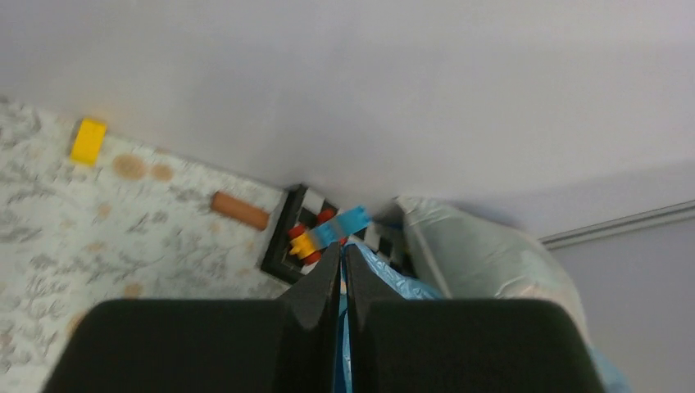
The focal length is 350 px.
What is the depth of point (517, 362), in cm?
3.0
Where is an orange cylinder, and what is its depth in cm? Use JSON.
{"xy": [241, 210], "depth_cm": 53.7}
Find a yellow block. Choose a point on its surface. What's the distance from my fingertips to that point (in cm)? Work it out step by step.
Where the fingertips would meet: pixel (344, 244), depth: about 14.9 cm
Yellow block: pixel (88, 141), depth: about 42.4 cm
Ahead = object depth - fingertip depth = 42.4 - 14.9 = 27.5 cm
Right of the fingertips: about -31.5 cm
Down from the fingertips: about -9.1 cm
Total distance = sqrt(ahead^2 + right^2 + down^2) = sqrt(27.5^2 + (-31.5)^2 + (-9.1)^2) = 42.8 cm
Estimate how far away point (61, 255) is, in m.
0.391
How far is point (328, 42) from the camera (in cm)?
33.6
